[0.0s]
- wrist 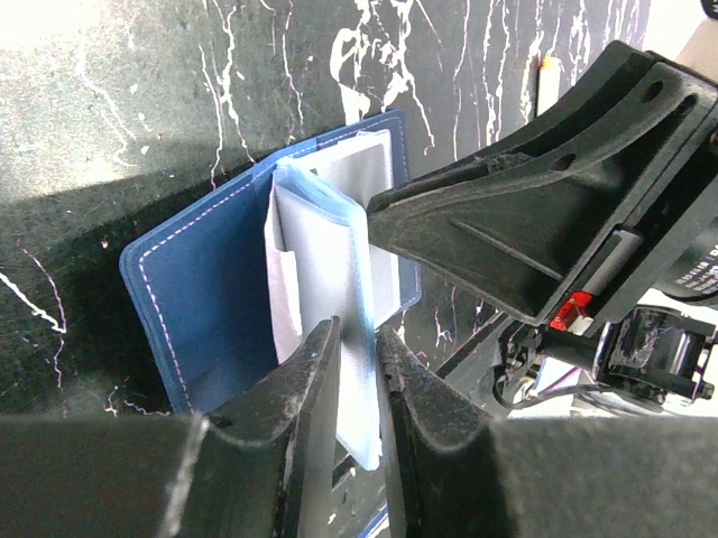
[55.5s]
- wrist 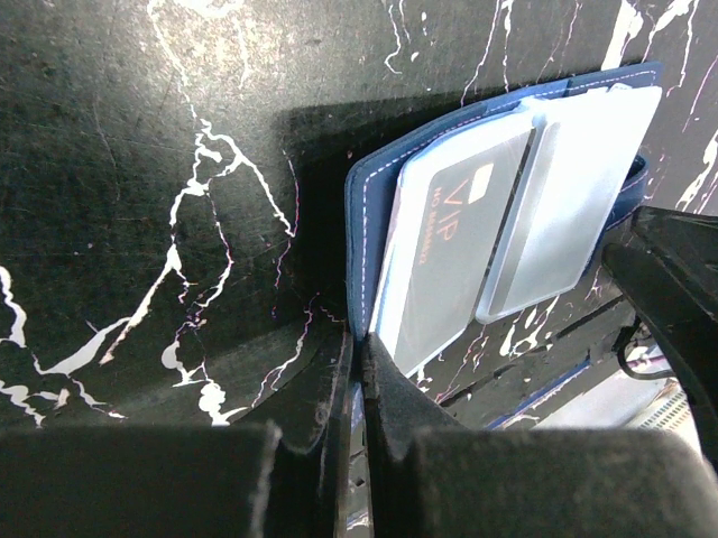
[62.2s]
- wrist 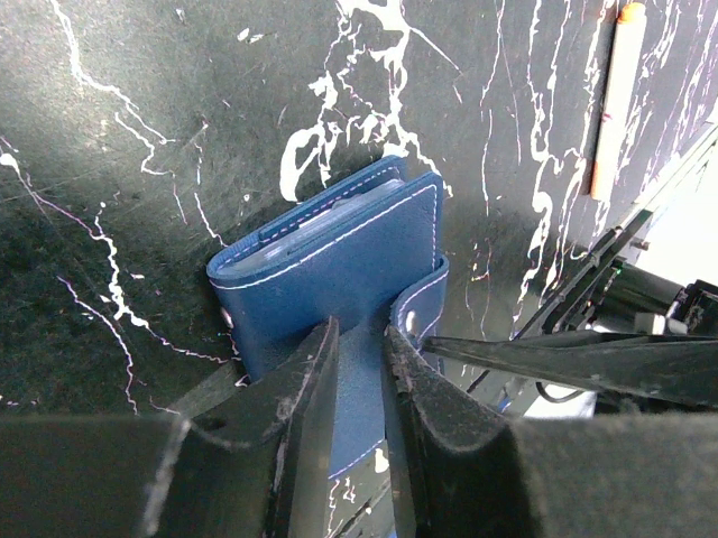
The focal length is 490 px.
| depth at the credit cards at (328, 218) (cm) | 14 |
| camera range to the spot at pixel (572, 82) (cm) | 24 |
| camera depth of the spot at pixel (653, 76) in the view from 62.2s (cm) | 33 |
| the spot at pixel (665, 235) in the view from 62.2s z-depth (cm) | 63 |
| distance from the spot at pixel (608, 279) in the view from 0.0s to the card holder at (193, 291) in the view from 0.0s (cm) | 15 |
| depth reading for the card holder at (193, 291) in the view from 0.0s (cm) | 16 |
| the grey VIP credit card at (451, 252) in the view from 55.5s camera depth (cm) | 15 |
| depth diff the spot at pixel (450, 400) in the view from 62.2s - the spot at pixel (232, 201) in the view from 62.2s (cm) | -4 |
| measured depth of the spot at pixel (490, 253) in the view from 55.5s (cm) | 17 |
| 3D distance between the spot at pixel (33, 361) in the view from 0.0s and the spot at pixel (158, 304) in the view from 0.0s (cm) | 4 |
